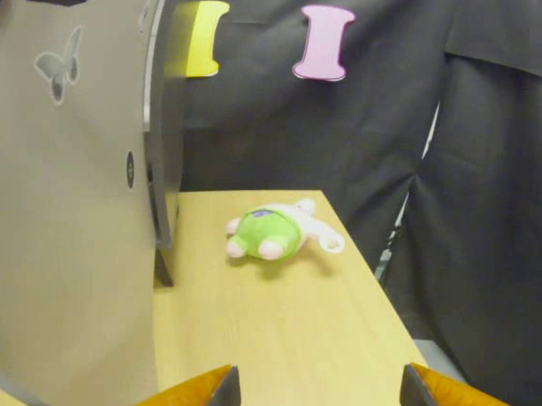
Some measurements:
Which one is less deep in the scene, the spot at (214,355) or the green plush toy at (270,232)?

spot at (214,355)

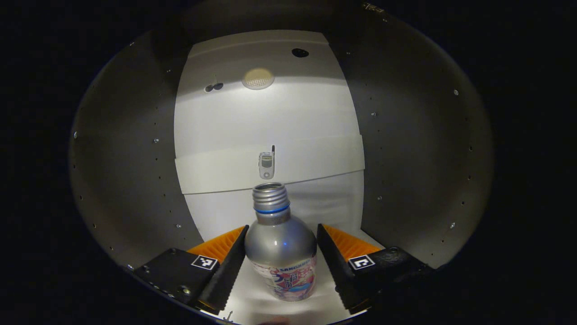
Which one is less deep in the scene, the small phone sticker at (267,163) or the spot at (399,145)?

spot at (399,145)

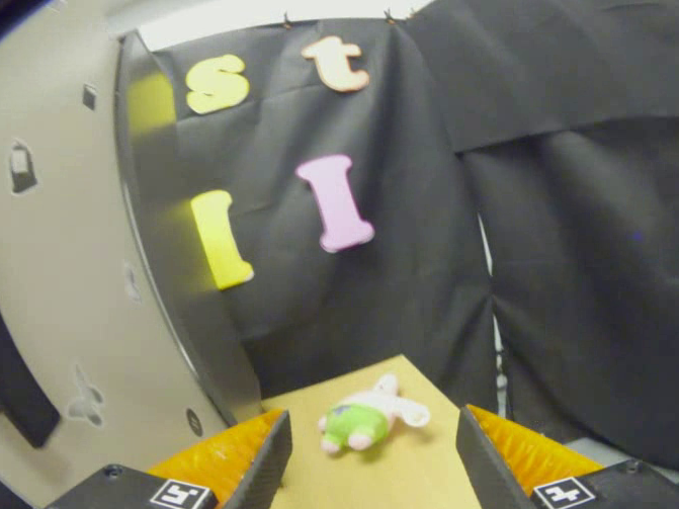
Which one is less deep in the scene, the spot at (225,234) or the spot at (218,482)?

spot at (218,482)

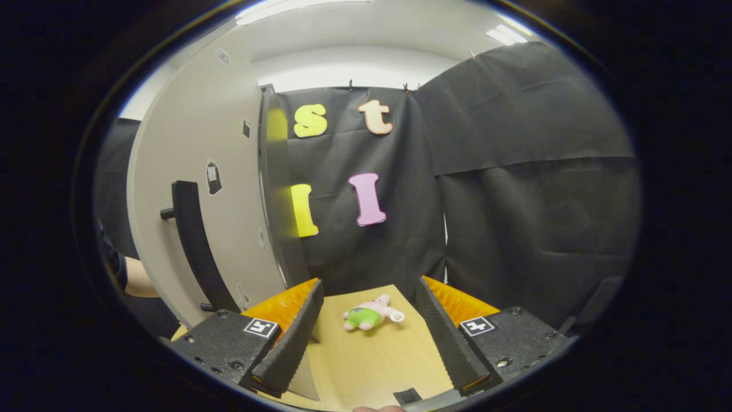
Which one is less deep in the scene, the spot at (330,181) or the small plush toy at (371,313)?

small plush toy at (371,313)

